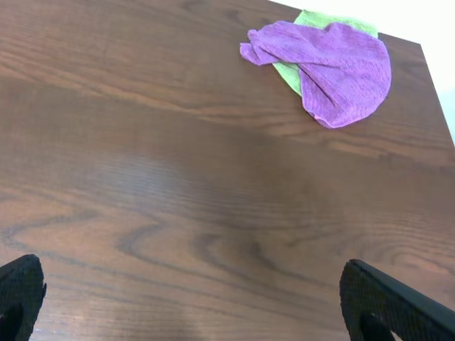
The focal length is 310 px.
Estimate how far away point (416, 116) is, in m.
0.592
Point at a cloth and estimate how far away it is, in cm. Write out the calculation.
Position in the image: (341, 58)
Edges: (280, 21), (377, 105)
Size in the image = sqrt((377 - 280)^2 + (105 - 21)^2) = 128 px
Actual size: about 23.7 cm
Distance = focal length * actual size / size in the image = 310 * 23.7 / 128 = 57.4 cm
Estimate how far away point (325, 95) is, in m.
0.539
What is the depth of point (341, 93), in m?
0.523
